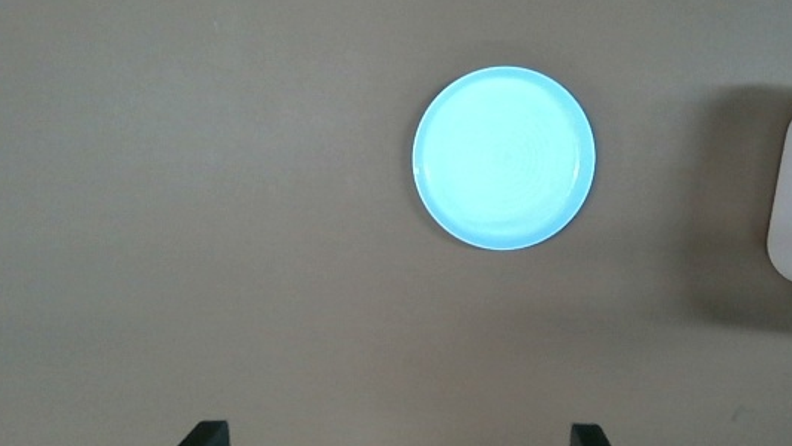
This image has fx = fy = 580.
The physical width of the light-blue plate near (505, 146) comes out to 7.3in.
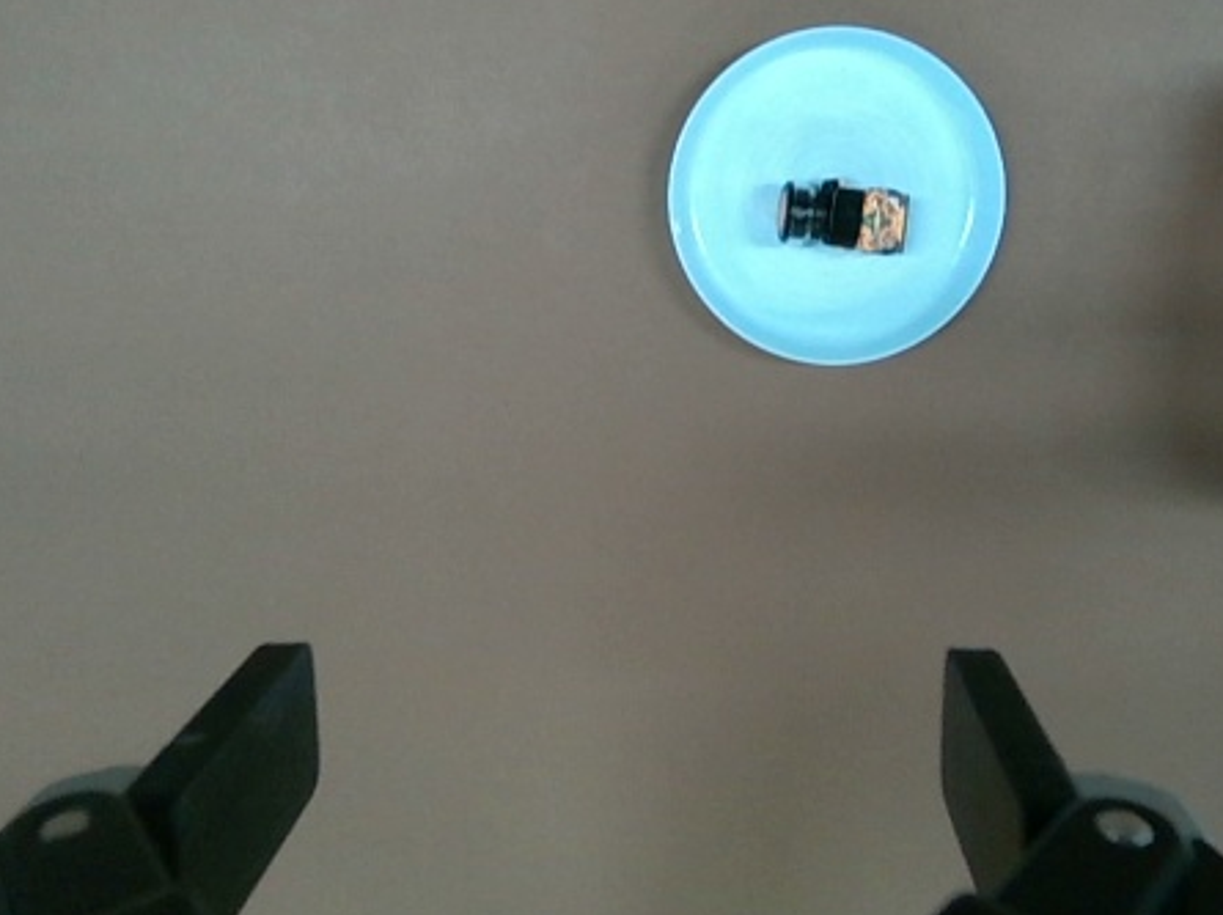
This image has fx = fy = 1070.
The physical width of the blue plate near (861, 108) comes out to 7.3in.
